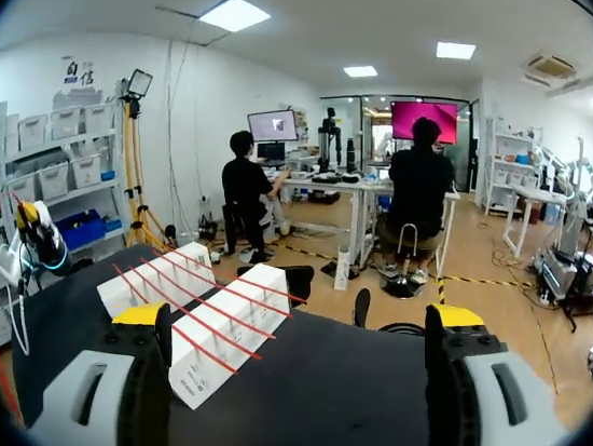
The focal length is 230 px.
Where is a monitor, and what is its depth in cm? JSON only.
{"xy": [275, 125], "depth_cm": 243.7}
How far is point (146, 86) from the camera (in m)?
1.42
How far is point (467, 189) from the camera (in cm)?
456.8
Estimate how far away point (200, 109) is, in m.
2.66
